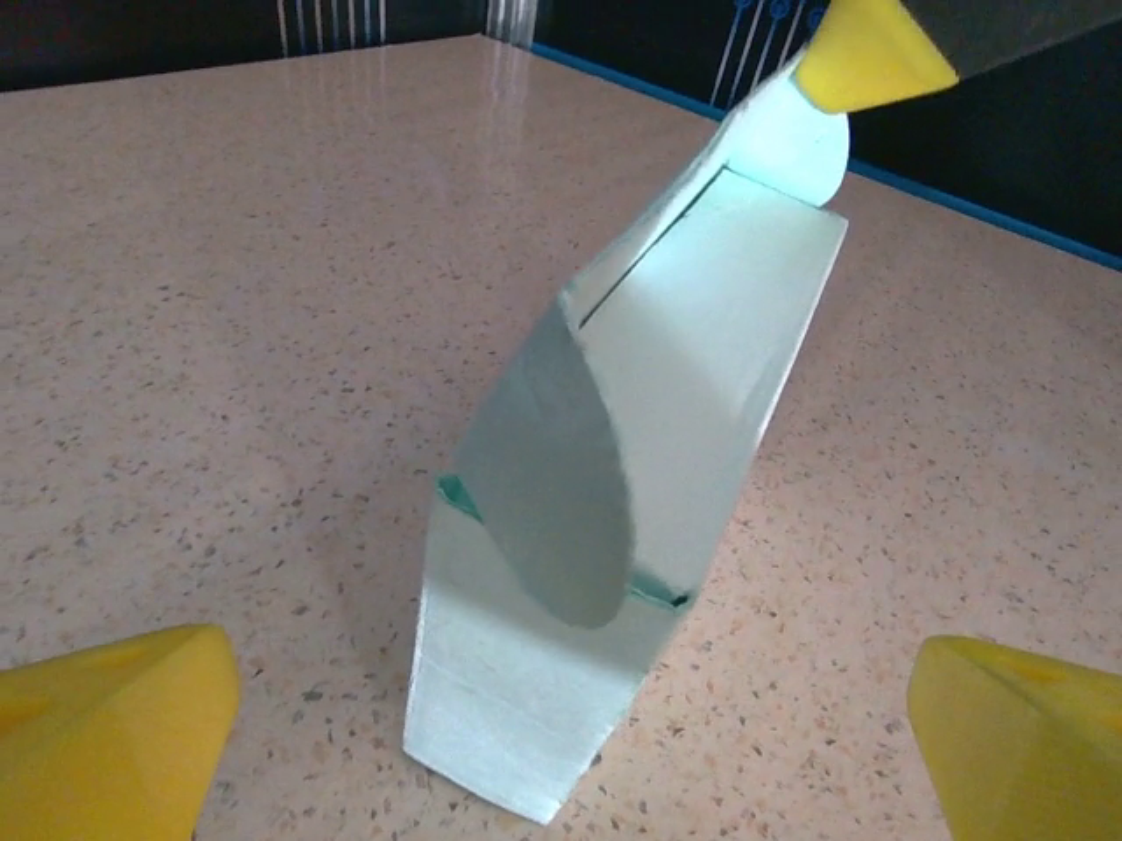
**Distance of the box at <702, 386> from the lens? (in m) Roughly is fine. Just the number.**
0.12

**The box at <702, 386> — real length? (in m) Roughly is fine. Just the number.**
0.19

